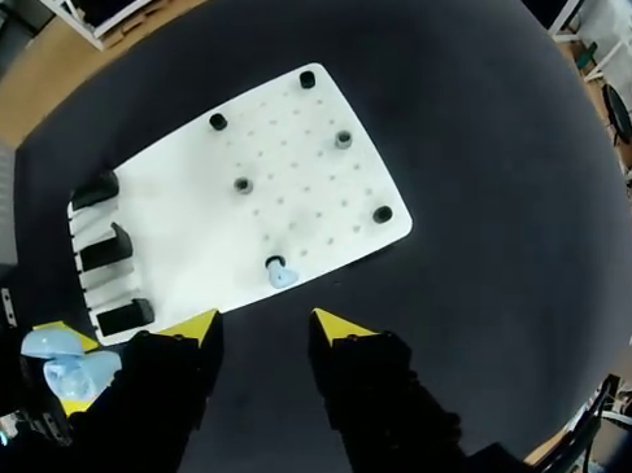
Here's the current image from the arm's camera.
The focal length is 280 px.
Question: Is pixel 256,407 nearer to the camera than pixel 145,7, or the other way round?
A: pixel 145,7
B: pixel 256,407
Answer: B: pixel 256,407

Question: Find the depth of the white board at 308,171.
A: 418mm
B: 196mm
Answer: B: 196mm

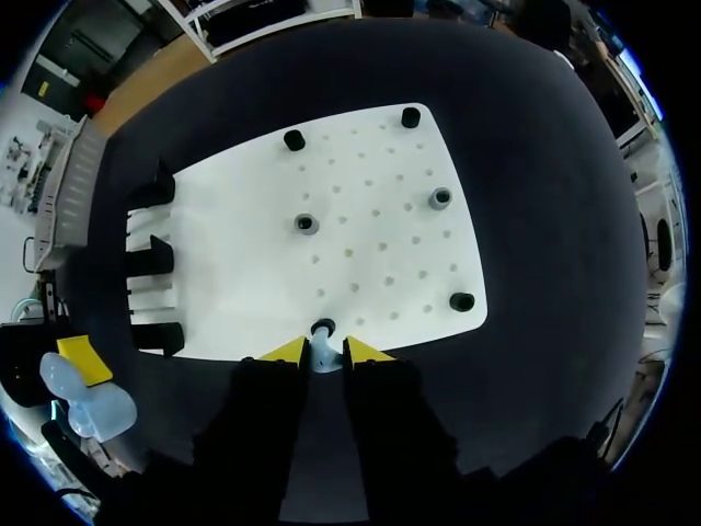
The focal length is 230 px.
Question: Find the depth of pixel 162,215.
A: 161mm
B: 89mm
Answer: A: 161mm

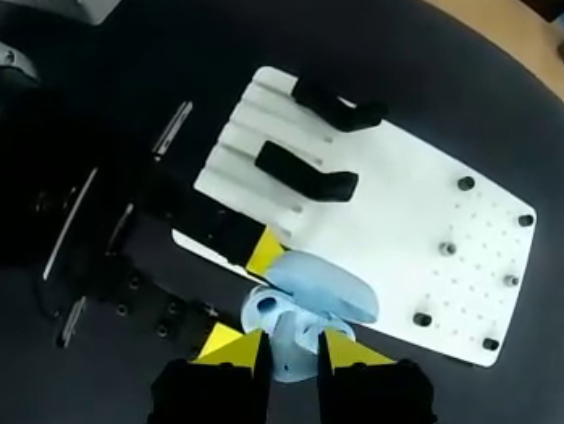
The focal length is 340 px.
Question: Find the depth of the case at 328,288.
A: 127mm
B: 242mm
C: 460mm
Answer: A: 127mm

